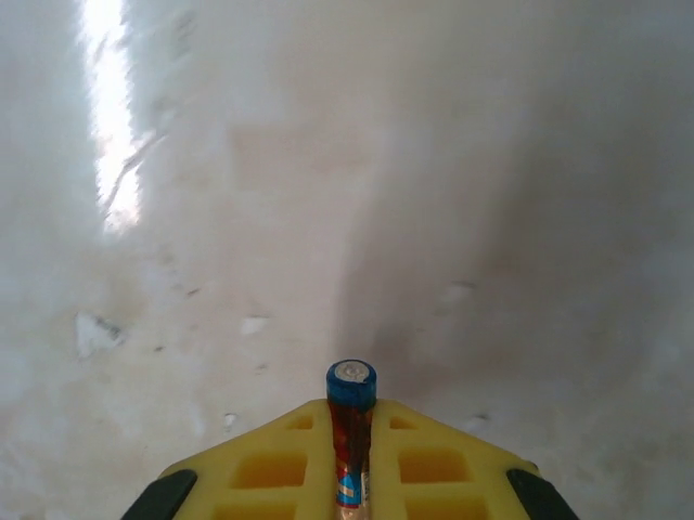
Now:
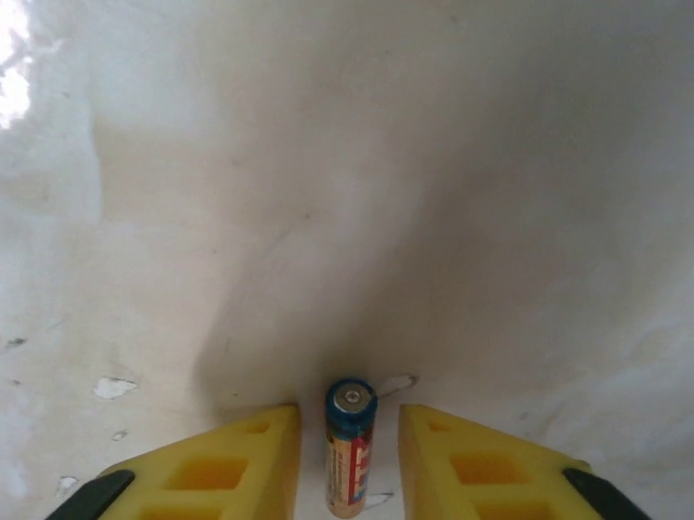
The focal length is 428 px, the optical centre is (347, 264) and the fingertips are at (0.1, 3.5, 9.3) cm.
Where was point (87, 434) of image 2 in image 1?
[240, 370]
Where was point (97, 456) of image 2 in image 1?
[247, 391]
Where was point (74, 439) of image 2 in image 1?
[231, 375]
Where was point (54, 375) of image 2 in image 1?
[214, 317]
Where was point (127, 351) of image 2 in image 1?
[262, 292]
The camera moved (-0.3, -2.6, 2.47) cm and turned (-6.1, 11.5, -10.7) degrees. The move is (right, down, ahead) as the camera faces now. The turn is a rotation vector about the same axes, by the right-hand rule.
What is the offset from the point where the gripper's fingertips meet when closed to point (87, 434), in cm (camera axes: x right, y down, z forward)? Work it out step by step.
Same point in image 1: (240, 370)
Lens distortion: small
Corrected for the turn = (240, 370) rotated by (6.1, -11.5, 10.7) degrees = (131, 298)
Parallax in y = 298 - 434 = -136 px
Pixels from centre = 298 - 264 = 34 px
Depth = (focal length * move down - pixels from centre * move ahead) / parallax = (428 * (-2.6) - 34 * 2.47) / (-136) = (-1112.8 - 83.98) / (-136) = -1196.78 / (-136) = 8.8 cm
Right of the camera = (x - centre x) * depth / focal length = (87 - 347) * 8.8 / 428 = -5.3 cm
Down from the camera = (y - centre y) * depth / focal length = (434 - 264) * 8.8 / 428 = 3.5 cm
Offset = (right, down, depth) - fingertips = (-5.3, 3.5, 8.8) - (0.1, 3.5, 9.3) = (-5.4, 0.0, -0.5) cm
Between the fingers? no
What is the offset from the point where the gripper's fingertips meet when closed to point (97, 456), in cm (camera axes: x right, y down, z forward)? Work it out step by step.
Same point in image 1: (247, 391)
Lens distortion: small
Corrected for the turn = (247, 391) rotated by (6.1, -11.5, 10.7) degrees = (135, 321)
Parallax in y = 321 - 456 = -135 px
Pixels from centre = 321 - 264 = 57 px
Depth = (focal length * move down - pixels from centre * move ahead) / parallax = (428 * (-2.6) - 57 * 2.47) / (-135) = (-1112.8 - 140.79) / (-135) = -1253.59 / (-135) = 9.3 cm
Right of the camera = (x - centre x) * depth / focal length = (97 - 347) * 9.3 / 428 = -5.4 cm
Down from the camera = (y - centre y) * depth / focal length = (456 - 264) * 9.3 / 428 = 4.2 cm
Offset = (right, down, depth) - fingertips = (-5.4, 4.2, 9.3) - (0.1, 3.5, 9.3) = (-5.5, 0.7, 0.0) cm
Between the fingers? no
